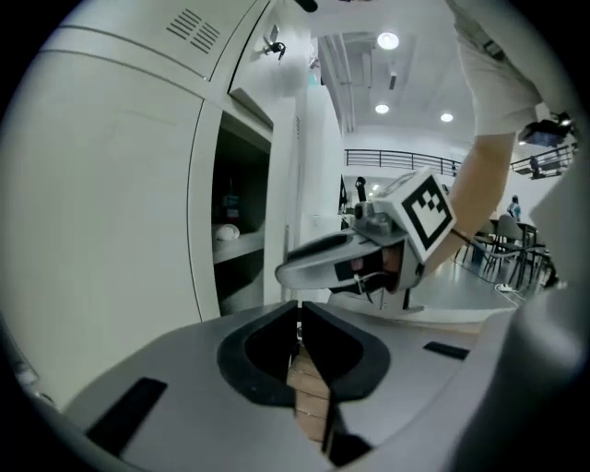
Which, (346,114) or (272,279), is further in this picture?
(346,114)

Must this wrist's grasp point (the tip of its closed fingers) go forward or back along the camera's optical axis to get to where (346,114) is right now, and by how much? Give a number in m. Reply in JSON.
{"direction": "forward", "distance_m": 4.163}

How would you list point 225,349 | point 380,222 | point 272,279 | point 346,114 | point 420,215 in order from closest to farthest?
point 225,349, point 420,215, point 380,222, point 272,279, point 346,114

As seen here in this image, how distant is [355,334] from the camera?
59mm

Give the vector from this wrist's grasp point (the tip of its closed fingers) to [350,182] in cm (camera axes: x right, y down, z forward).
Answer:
(233.5, -235.2, 548.2)

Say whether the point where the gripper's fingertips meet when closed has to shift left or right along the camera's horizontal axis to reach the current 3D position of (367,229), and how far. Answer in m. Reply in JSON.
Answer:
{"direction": "right", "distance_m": 0.065}

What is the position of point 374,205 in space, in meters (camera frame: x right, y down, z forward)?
(0.079, -0.030, 0.128)

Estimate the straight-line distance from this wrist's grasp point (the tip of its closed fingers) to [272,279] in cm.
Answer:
5.1

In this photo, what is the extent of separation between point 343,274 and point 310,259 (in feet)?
0.108

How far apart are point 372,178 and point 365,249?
6.494 metres

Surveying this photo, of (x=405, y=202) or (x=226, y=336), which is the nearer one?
(x=226, y=336)

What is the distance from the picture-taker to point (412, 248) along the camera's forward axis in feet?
0.310

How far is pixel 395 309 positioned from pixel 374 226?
0.101m

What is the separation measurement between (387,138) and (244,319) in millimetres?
7150

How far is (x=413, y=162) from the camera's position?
4368mm

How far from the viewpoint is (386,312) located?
13.0 cm

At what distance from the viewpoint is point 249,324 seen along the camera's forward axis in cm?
6.7

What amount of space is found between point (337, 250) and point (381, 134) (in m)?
7.099

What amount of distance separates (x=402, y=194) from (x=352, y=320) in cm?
9.7

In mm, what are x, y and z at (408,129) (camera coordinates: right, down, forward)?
(4616, -4354, 3946)

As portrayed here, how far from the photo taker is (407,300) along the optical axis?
0.125 meters

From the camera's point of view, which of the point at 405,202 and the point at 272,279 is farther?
the point at 272,279

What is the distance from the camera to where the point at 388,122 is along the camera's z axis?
4.210 meters

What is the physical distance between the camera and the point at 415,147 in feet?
13.413

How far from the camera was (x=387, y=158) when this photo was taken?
481.4cm

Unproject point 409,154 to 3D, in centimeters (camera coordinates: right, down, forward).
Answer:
(469.3, -335.4, 434.2)

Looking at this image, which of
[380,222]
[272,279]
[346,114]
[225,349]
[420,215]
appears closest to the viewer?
[225,349]
